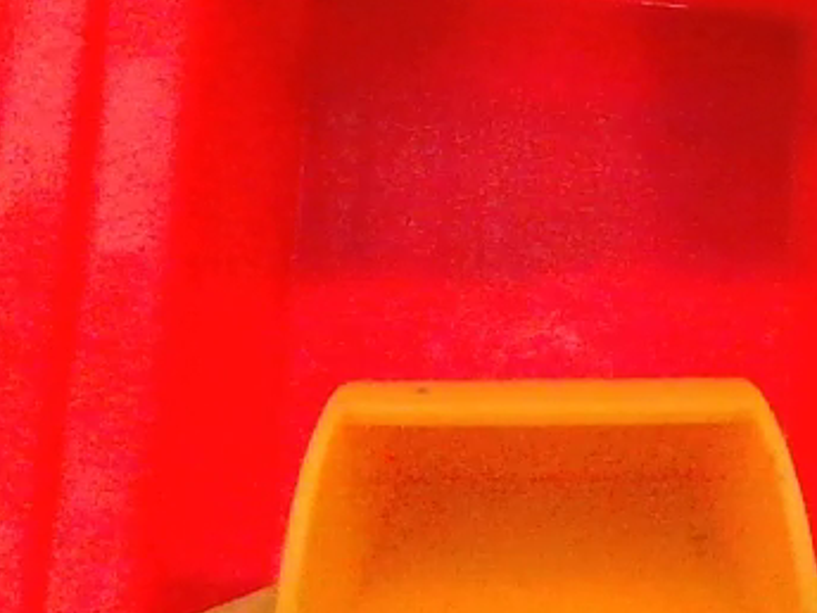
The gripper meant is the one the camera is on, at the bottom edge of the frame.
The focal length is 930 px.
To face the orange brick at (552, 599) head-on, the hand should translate 0.0 cm right and 1.9 cm up.
